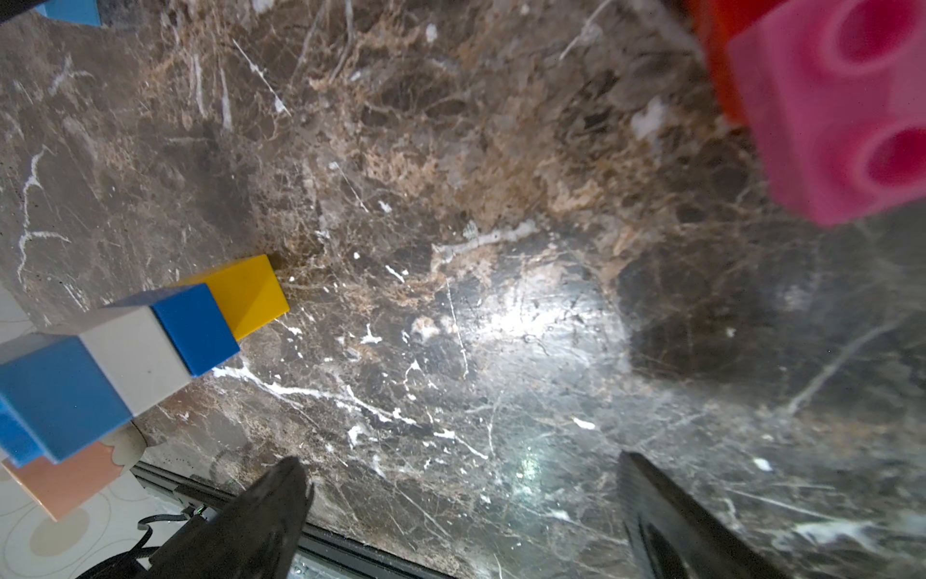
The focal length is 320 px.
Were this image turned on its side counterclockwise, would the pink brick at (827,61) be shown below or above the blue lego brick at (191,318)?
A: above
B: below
A: above
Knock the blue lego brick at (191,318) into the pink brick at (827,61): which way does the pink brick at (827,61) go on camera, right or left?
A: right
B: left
A: right
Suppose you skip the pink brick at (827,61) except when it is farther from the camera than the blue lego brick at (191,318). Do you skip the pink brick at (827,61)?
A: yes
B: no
A: yes
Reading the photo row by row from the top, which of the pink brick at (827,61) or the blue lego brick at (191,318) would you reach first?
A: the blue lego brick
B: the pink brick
B: the pink brick
